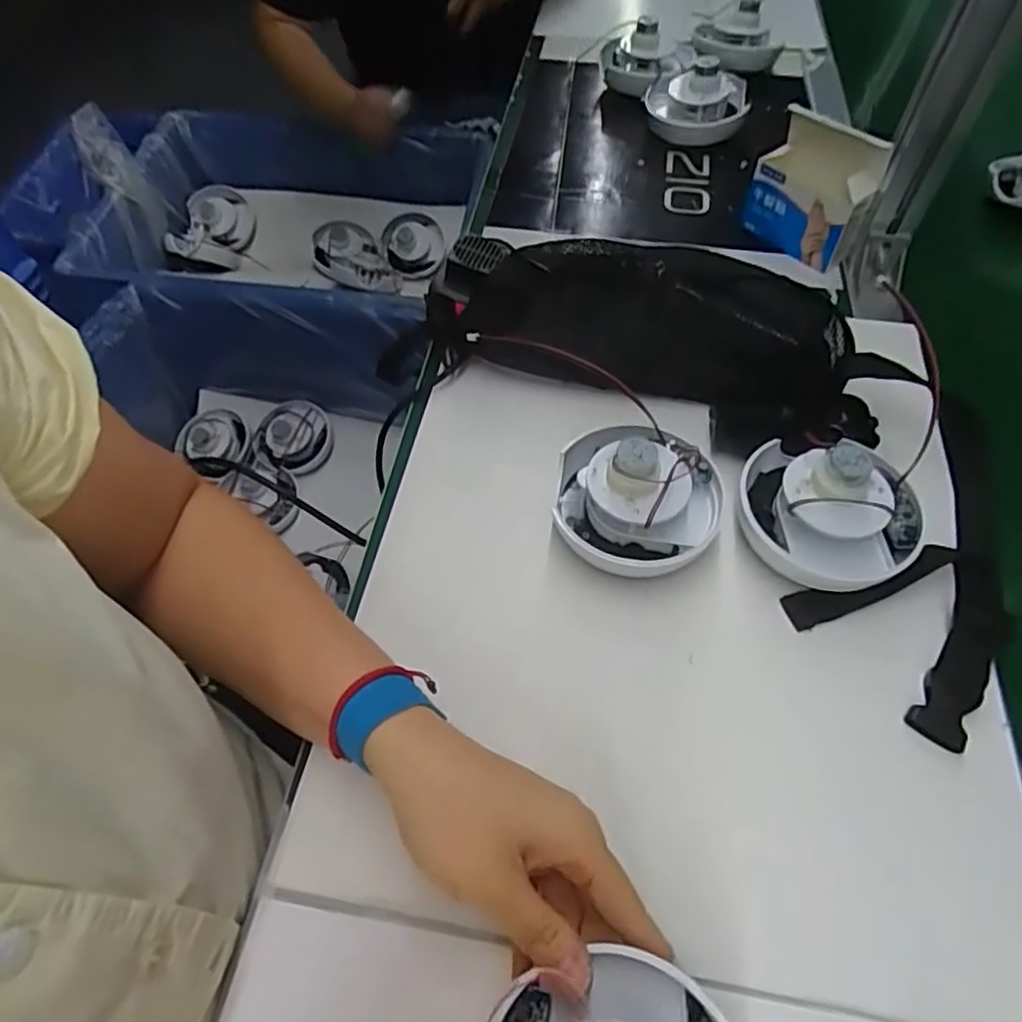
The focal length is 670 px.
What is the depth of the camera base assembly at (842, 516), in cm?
41.6
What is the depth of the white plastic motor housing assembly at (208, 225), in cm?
114.6
